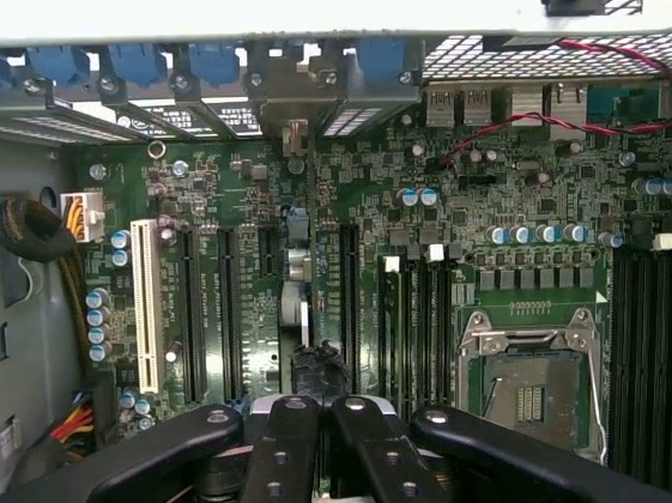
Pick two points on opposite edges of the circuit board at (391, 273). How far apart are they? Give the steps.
True size: about 27.6 cm
Edge pixels: (85, 247), (612, 292)
Size in pixels = sqrt((612 - 85)^2 + (292 - 247)^2) = 529 px
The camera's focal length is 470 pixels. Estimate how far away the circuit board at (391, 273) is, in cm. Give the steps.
Depth = focal length * true size / size in pixels = 470 * 27.6 / 529 = 24.5 cm
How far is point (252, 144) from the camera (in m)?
0.238
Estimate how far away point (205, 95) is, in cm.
13.3
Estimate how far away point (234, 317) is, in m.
0.242
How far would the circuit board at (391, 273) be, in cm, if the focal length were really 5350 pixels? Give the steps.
Depth = focal length * true size / size in pixels = 5350 * 27.6 / 529 = 279.1 cm
